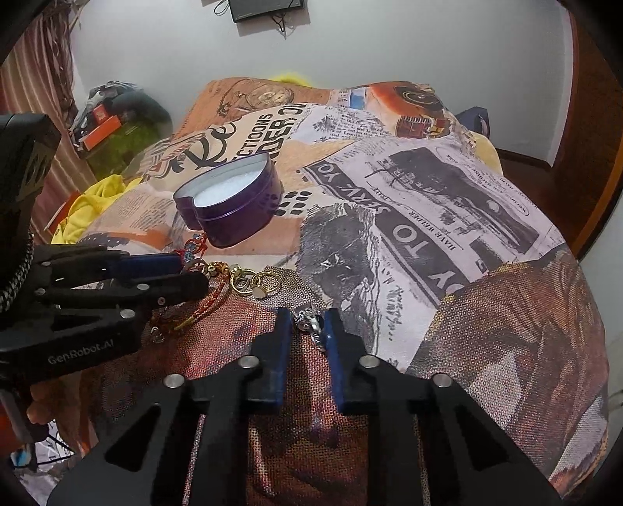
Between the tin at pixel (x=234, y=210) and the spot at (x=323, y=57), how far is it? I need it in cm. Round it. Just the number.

138

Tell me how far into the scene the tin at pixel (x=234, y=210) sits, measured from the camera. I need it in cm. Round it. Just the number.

16

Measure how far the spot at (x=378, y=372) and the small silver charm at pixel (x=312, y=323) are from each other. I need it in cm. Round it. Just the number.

6

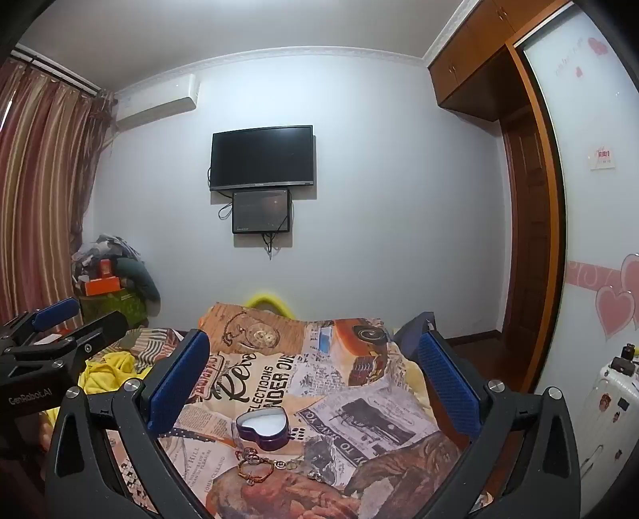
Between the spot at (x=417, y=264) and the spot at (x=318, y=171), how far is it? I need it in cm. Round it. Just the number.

97

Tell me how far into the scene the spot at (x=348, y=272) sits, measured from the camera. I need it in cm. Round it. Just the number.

170

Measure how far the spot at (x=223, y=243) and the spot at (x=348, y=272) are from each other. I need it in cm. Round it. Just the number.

90

